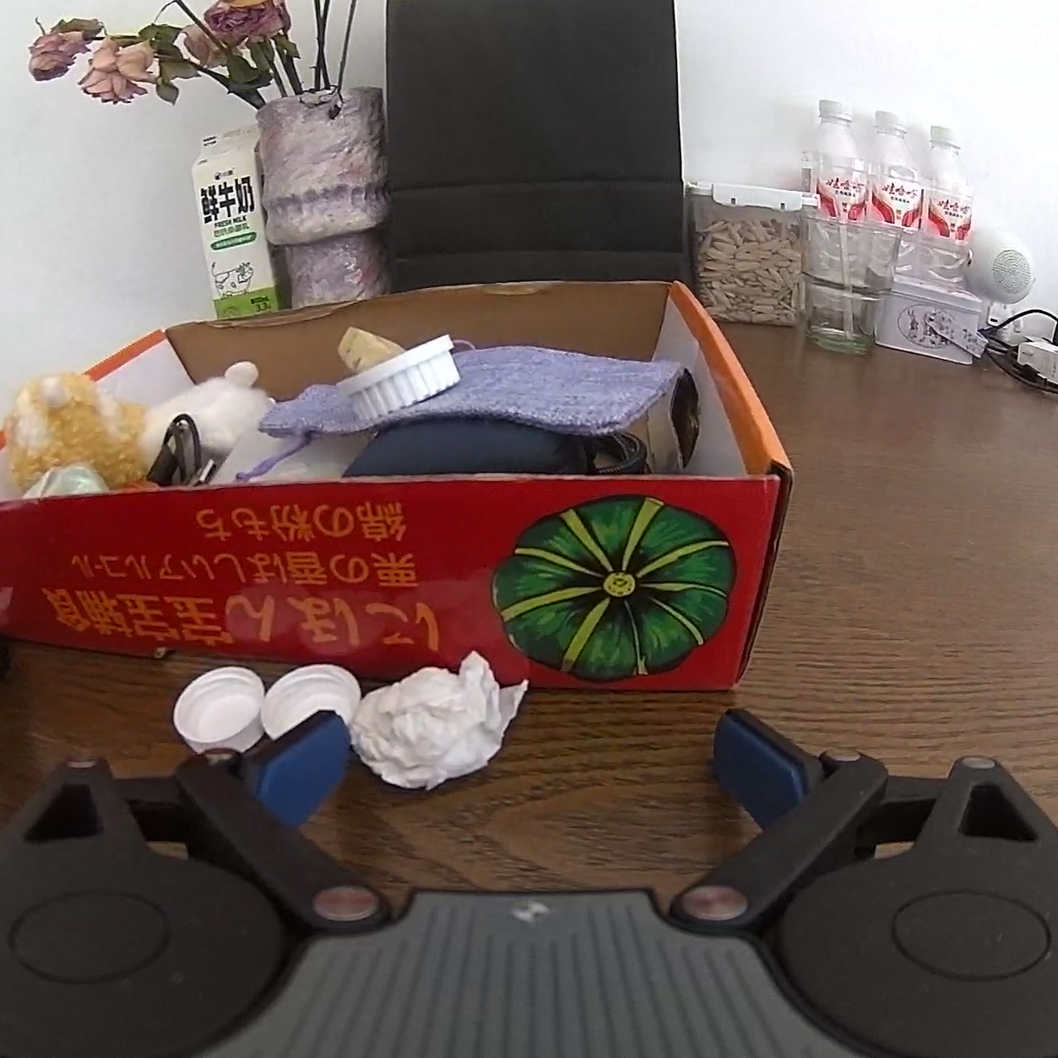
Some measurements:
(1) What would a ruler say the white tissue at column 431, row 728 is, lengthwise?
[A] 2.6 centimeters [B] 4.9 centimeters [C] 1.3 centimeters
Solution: [B]
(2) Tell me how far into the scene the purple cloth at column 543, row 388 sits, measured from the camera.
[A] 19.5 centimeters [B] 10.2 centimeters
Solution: [A]
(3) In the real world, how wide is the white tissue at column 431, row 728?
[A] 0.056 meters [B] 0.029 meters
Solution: [B]
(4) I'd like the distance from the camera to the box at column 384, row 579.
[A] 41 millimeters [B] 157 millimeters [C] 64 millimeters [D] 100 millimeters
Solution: [B]
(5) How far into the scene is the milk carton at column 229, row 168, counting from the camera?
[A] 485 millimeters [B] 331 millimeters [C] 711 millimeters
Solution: [A]
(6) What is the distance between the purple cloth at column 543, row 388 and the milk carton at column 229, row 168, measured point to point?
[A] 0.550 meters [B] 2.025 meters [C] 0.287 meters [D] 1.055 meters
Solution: [A]
